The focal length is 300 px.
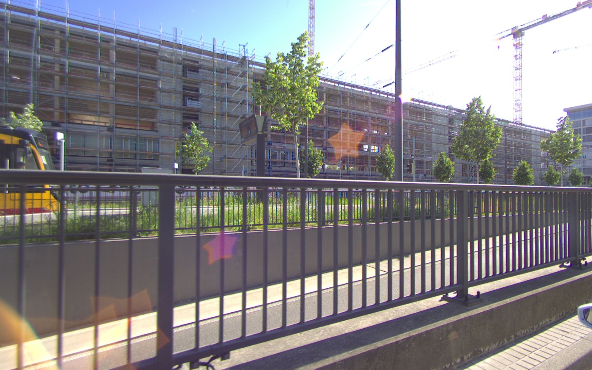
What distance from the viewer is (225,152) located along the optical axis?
148 ft

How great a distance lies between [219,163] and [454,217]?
44.1m

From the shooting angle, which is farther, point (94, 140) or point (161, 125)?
point (161, 125)

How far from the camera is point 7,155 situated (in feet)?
33.3

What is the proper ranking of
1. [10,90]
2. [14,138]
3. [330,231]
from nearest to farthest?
1. [330,231]
2. [14,138]
3. [10,90]

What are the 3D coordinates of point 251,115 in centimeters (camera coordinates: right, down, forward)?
(-161, -238, 1047)

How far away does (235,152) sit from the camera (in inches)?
1810

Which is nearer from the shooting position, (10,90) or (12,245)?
(12,245)

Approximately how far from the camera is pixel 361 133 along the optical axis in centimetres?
5887

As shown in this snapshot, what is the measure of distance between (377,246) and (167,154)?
3791 centimetres

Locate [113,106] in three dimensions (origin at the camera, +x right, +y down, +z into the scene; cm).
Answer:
(-2272, -948, 3722)

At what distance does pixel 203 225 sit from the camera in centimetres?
713

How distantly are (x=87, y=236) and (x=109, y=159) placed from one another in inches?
1454

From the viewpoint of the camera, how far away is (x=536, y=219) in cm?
347

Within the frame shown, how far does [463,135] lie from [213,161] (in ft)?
118

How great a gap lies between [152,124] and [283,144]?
20.9m

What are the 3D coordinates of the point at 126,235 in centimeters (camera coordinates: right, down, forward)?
(-352, 95, 624)

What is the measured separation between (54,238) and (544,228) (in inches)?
326

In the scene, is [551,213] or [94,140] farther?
[94,140]

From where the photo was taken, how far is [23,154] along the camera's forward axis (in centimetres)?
1205

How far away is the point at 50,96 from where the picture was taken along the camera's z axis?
110ft

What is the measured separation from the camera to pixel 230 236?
7.36 m

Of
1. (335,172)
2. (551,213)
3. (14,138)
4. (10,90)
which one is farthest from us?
(335,172)
